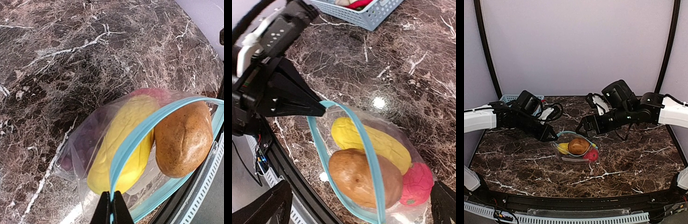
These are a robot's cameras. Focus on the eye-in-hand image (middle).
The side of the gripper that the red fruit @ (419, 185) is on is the right.
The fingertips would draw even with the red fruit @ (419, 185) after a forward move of 72 mm.
